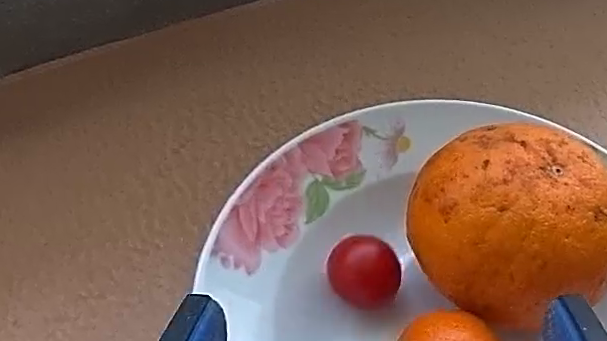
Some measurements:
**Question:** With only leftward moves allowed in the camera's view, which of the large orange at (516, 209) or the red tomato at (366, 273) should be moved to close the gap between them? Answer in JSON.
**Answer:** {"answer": "the large orange"}

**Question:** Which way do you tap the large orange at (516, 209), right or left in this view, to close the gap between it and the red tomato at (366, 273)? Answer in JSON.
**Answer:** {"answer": "left"}

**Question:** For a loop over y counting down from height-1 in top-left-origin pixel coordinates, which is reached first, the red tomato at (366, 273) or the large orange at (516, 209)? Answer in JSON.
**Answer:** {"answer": "the red tomato"}

